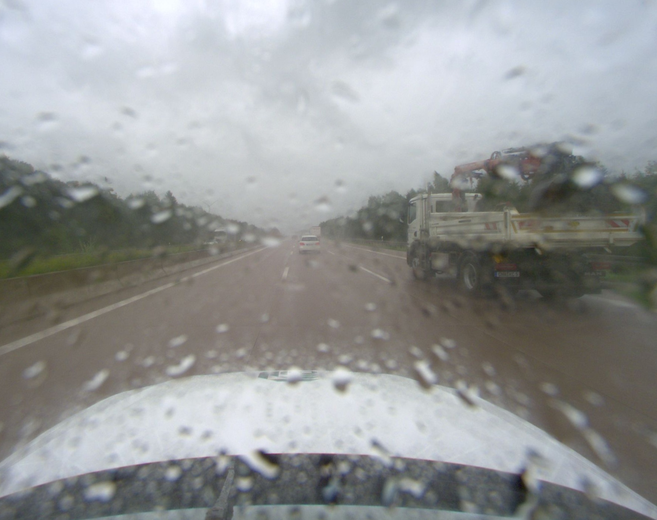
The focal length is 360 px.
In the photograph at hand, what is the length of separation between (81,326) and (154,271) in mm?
7236

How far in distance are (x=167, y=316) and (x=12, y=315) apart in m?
2.70

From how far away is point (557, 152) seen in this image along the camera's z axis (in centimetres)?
774

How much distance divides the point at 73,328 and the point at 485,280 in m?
8.15

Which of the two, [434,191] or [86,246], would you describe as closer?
[86,246]

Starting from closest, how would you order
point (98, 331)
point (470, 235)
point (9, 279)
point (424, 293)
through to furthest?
point (98, 331), point (9, 279), point (470, 235), point (424, 293)

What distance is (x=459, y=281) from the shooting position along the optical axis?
34.2ft

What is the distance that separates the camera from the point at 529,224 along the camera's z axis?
6.81 metres

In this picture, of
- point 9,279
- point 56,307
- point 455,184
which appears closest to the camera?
point 9,279

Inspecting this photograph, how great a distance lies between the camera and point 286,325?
630 cm

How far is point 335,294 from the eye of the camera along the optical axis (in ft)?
30.7

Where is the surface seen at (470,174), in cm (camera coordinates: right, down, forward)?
(398, -245, 1076)

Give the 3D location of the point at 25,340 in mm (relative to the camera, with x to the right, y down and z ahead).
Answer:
(-4608, 1210, 5050)

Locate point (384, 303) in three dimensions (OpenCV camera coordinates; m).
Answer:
(1.17, 0.90, 8.19)

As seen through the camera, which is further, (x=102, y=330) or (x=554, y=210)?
(x=554, y=210)

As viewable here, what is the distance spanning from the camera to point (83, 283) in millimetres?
8247

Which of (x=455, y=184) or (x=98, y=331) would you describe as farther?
(x=455, y=184)

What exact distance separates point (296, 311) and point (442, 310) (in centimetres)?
287

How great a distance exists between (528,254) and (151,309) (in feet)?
24.0

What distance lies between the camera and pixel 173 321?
20.4 ft

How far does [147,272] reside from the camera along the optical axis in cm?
1198

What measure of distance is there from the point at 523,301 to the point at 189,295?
7406 mm

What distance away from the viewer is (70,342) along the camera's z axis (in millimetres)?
4936
